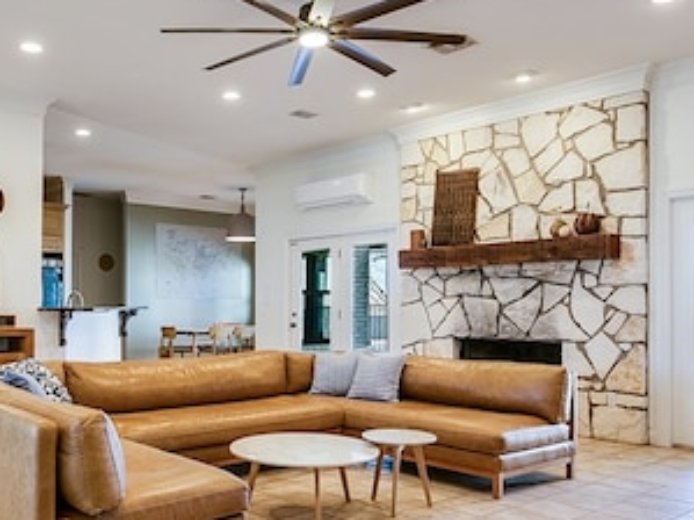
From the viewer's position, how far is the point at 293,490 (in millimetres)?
4282

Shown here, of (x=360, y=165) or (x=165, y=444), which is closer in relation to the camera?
(x=165, y=444)

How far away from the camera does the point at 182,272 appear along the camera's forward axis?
11.9 m

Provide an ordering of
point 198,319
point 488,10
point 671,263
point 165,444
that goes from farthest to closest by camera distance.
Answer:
point 198,319
point 671,263
point 488,10
point 165,444

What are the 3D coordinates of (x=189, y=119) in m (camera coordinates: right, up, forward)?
(-1.64, 1.43, 7.08)

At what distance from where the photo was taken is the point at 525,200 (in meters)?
6.90

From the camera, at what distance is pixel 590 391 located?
6462 mm

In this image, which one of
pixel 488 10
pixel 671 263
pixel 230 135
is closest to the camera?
pixel 488 10

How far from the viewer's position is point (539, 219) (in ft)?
22.3

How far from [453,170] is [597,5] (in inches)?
105

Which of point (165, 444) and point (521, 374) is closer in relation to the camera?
point (165, 444)

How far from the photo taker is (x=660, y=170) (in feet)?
20.5

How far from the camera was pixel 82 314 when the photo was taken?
9160mm

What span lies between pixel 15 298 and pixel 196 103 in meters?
2.47

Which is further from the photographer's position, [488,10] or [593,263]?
[593,263]

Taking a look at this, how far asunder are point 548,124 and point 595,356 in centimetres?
211

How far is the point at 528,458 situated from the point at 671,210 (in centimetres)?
278

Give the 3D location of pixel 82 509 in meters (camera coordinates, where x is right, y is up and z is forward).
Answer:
(-0.95, -0.89, 2.35)

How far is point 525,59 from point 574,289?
2.06 metres

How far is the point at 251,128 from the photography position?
24.8 feet

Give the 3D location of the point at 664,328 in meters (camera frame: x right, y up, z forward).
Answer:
(2.52, -0.57, 6.18)

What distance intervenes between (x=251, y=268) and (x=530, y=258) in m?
7.37

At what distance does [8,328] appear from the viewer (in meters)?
5.54
